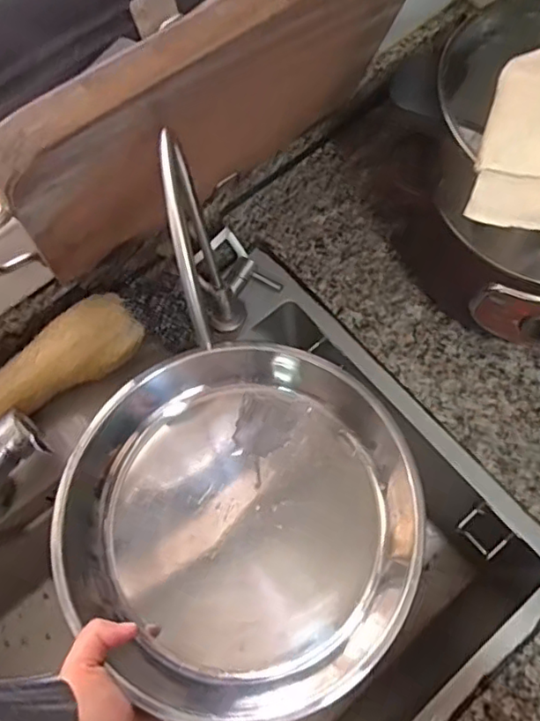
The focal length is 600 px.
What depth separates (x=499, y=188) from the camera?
0.390 metres

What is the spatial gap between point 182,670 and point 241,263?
36.7cm

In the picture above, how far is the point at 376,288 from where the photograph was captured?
0.626 metres

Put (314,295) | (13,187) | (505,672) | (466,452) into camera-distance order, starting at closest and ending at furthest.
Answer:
(13,187) → (505,672) → (466,452) → (314,295)

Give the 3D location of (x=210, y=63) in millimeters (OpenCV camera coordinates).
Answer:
(-36, -183, 359)

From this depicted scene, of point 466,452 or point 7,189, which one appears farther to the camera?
point 466,452

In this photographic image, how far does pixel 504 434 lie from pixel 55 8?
1.923 feet

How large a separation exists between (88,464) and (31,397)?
4.93 inches

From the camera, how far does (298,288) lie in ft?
2.073

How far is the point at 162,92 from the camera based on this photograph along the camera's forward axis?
351 millimetres

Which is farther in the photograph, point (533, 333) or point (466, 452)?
point (466, 452)

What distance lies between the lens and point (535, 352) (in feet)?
1.928

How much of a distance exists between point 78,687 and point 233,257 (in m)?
0.417

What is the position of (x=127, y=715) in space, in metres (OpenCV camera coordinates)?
(-0.095, 0.236, 0.416)

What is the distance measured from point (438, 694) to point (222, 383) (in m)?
0.311

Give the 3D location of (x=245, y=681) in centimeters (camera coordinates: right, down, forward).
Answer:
(-1.8, 24.1, 46.5)

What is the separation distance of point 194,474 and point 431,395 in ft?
0.787

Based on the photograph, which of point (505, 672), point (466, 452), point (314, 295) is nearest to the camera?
point (505, 672)

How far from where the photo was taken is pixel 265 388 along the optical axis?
0.527 metres

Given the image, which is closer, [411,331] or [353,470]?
[353,470]

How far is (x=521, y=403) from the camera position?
0.573 metres

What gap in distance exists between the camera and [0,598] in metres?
0.696

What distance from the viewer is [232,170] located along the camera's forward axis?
588 mm
